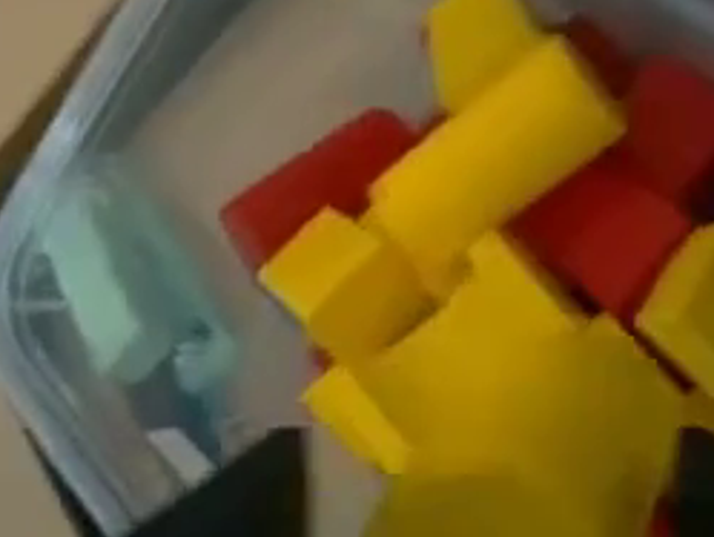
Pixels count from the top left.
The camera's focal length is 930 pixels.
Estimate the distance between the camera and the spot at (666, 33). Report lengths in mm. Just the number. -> 310
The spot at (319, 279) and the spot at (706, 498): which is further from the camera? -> spot at (319, 279)
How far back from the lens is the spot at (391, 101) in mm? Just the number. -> 361
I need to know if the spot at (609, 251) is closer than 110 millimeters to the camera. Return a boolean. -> false
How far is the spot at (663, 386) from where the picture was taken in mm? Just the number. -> 205
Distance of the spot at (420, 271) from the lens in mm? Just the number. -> 242
